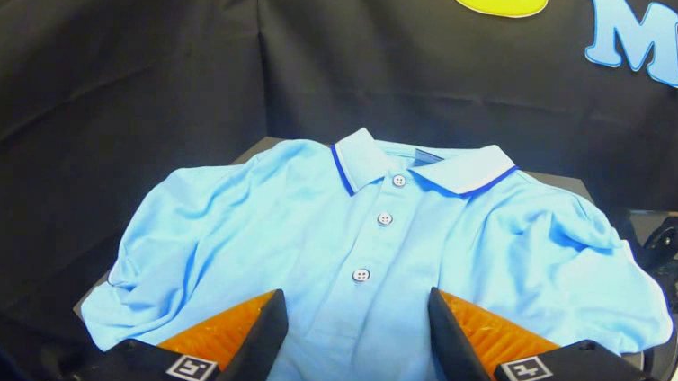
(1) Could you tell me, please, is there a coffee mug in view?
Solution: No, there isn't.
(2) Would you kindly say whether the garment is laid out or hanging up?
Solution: Laid out, with some wrinkles.
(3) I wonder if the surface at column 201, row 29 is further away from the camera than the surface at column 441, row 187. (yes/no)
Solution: yes
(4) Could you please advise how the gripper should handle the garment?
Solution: Pinch the fabric gently, avoiding the buttons.
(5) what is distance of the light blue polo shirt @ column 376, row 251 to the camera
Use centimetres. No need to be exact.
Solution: 18
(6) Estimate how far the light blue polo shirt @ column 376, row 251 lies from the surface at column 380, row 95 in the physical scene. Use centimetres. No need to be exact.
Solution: 65
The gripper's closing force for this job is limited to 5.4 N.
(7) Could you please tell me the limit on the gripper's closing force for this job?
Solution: The closing force is limited to 5.4 N.
